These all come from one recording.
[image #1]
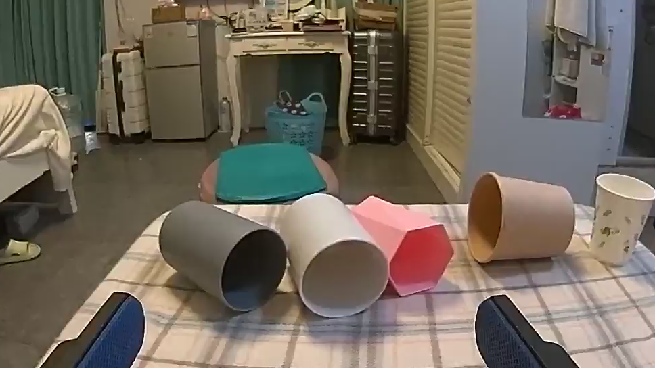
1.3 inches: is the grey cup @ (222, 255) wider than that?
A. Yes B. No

A

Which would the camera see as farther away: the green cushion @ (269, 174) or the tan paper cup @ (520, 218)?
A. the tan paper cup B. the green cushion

B

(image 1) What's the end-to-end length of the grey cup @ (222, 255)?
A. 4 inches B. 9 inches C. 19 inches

A

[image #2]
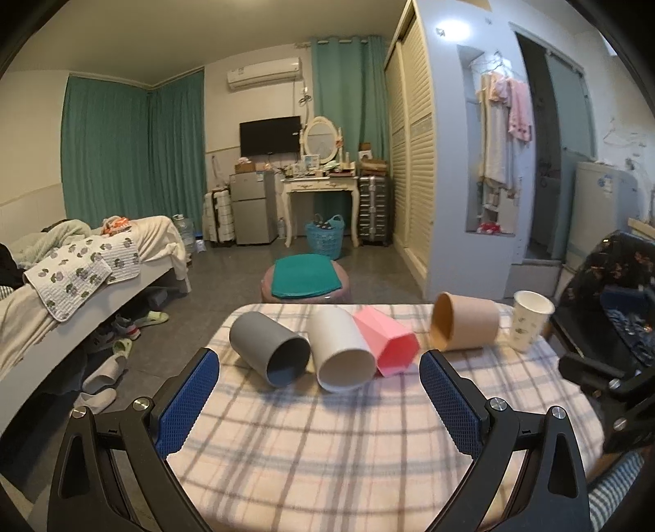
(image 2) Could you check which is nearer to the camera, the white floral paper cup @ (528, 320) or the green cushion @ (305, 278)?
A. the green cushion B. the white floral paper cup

B

